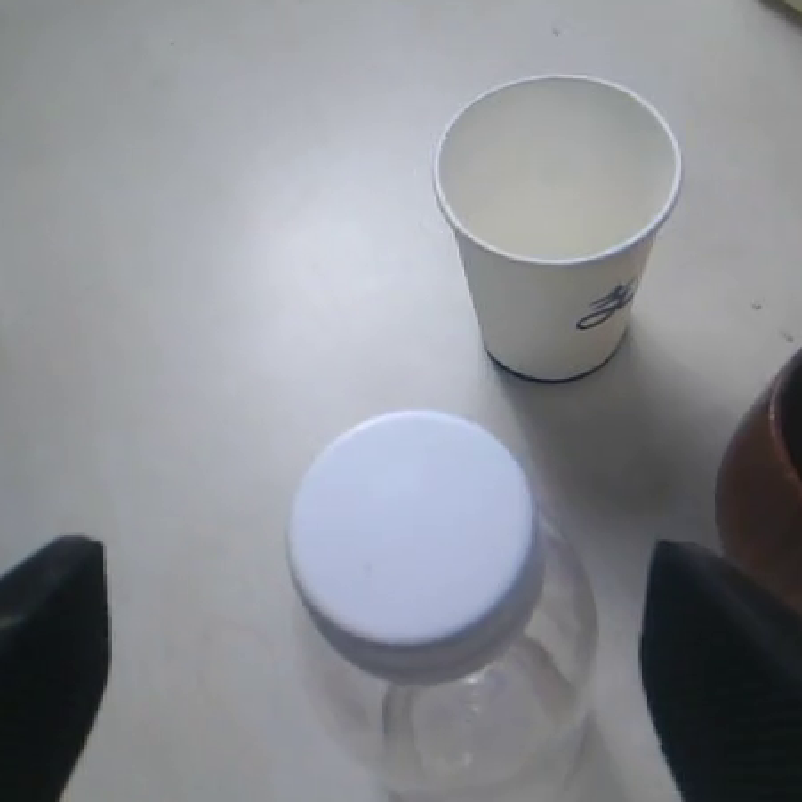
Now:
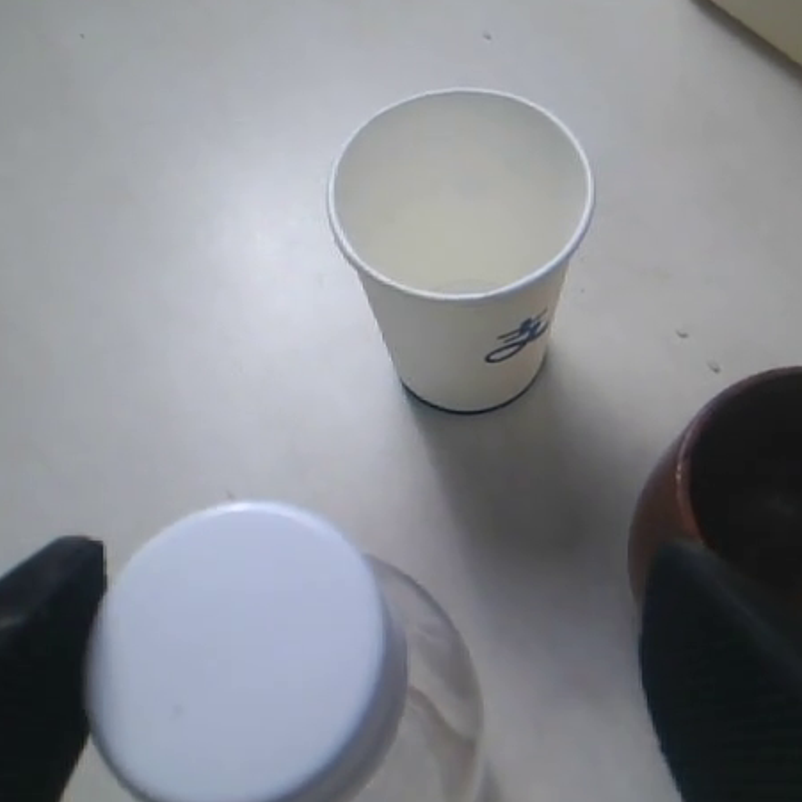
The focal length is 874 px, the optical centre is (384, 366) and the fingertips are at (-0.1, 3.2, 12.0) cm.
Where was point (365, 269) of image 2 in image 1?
[468, 237]
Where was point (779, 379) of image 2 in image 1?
out of view
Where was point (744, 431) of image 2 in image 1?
out of view
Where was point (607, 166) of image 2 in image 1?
[686, 146]
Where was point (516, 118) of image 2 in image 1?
[607, 102]
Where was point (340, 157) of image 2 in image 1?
[443, 137]
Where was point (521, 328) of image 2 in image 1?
[612, 294]
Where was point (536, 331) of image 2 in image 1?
[624, 299]
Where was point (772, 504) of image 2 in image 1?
out of view
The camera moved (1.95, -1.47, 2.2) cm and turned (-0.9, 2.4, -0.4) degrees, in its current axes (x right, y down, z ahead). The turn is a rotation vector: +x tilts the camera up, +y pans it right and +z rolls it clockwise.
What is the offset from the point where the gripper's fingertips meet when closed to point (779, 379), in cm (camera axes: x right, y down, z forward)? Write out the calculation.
In image 1: out of view, so can't triangulate
Depth: about 20.7 cm
Right of the camera = (x - centre x) * depth / focal length = (779 - 384) * 20.7 / 874 = 9.4 cm
Down from the camera = (y - centre y) * depth / focal length = (379 - 366) * 20.7 / 874 = 0.3 cm
From the fingertips = (right, down, depth) - fingertips = (9.4, 0.3, 20.7) - (-0.1, 3.2, 12.0) = (9.5, -2.9, 8.7) cm
Between the fingers? no
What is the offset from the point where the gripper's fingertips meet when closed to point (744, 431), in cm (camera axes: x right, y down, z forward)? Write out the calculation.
In image 1: out of view, so can't triangulate
Depth: about 21.9 cm
Right of the camera = (x - centre x) * depth / focal length = (744 - 384) * 21.9 / 874 = 9.0 cm
Down from the camera = (y - centre y) * depth / focal length = (431 - 366) * 21.9 / 874 = 1.6 cm
From the fingertips = (right, down, depth) - fingertips = (9.0, 1.6, 21.9) - (-0.1, 3.2, 12.0) = (9.1, -1.6, 9.9) cm
Between the fingers? no
